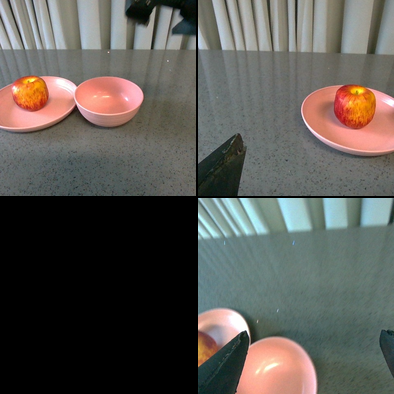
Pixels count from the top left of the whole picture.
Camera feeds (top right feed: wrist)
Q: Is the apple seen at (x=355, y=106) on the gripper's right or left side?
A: For the apple seen at (x=355, y=106), it's right.
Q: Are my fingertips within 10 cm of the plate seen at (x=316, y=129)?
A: No.
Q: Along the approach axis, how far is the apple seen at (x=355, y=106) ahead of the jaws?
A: 0.177 m ahead.
